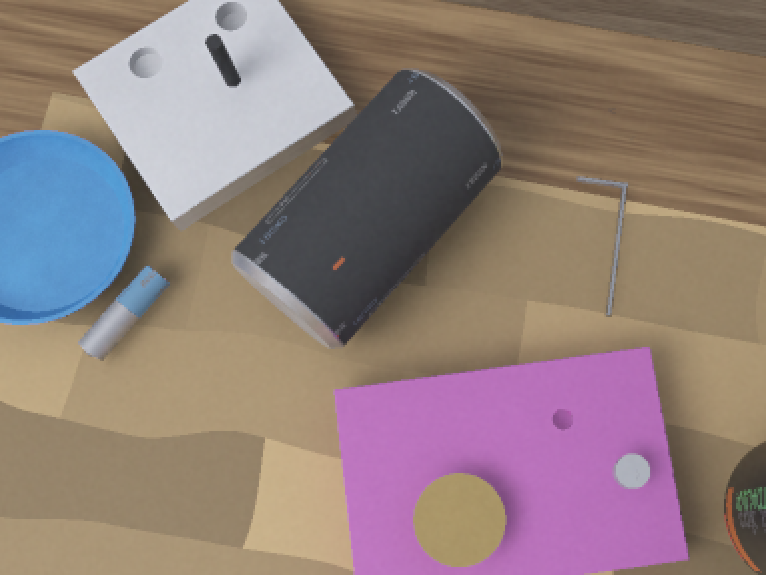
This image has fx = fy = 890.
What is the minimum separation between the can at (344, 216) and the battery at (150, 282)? 4 centimetres
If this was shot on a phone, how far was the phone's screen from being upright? 73 deg
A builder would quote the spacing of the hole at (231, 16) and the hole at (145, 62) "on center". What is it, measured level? 5 centimetres
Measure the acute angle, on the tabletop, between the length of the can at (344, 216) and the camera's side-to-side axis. 49 deg
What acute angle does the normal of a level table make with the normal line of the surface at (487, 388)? 0 deg
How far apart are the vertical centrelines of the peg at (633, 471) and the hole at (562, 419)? 4 centimetres
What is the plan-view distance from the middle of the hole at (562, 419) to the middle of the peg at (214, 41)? 24 centimetres
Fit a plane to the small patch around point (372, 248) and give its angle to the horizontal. 40 deg
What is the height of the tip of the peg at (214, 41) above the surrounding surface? 4 centimetres
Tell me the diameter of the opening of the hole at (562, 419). 1 centimetre
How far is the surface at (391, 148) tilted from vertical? 89 deg
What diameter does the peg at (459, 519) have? 4 centimetres
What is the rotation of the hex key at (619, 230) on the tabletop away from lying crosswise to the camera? 80 deg
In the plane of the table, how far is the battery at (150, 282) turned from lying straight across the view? 51 deg
